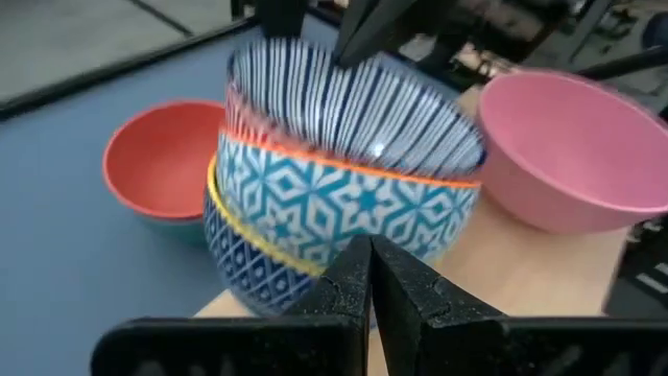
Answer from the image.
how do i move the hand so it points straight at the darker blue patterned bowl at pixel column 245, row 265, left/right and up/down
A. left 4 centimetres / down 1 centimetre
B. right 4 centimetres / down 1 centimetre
A. left 4 centimetres / down 1 centimetre
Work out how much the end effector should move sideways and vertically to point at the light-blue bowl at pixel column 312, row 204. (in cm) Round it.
left 2 centimetres / up 1 centimetre
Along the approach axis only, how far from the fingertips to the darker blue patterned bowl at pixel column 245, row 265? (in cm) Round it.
1 centimetre
